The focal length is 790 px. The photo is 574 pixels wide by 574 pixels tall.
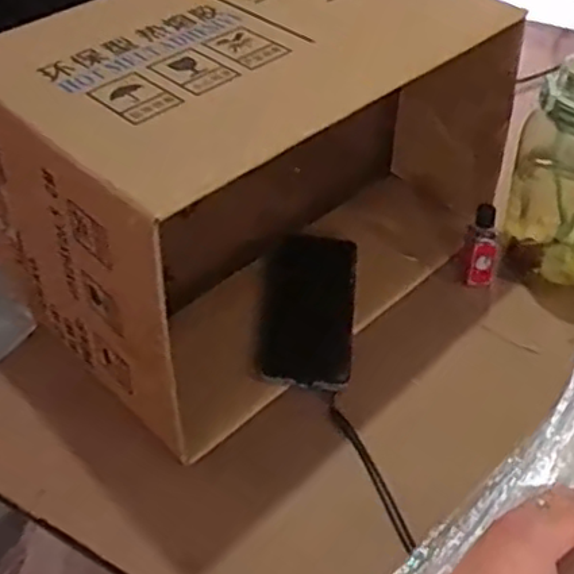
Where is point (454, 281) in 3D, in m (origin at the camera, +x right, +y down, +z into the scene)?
(0.160, -0.006, 0.745)

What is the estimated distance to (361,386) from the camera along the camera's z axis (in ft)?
2.198

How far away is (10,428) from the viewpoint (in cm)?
64.8

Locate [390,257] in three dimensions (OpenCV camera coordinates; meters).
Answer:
(0.101, -0.030, 0.758)

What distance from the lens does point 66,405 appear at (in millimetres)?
651

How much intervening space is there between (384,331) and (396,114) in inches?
9.38

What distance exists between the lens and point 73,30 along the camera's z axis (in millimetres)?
649

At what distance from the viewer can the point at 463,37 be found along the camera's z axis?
0.664 meters

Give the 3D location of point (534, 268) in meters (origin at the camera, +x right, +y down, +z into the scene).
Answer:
(0.240, -0.019, 0.750)

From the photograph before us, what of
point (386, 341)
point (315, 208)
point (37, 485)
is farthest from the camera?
point (315, 208)

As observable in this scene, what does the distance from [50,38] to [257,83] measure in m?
0.188

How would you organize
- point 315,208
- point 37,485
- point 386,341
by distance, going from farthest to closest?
1. point 315,208
2. point 386,341
3. point 37,485

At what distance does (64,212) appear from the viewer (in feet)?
1.821

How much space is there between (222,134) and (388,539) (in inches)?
13.23

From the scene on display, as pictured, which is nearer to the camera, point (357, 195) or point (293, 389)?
point (293, 389)

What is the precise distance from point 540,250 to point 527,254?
0.044 feet

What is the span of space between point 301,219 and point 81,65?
0.274 metres

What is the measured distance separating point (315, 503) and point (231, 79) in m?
0.326

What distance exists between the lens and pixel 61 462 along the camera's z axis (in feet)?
2.031

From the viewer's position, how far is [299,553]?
60.5 centimetres

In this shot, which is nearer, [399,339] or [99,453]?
[99,453]

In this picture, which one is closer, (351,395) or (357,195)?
(351,395)

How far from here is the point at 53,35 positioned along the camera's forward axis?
25.18 inches
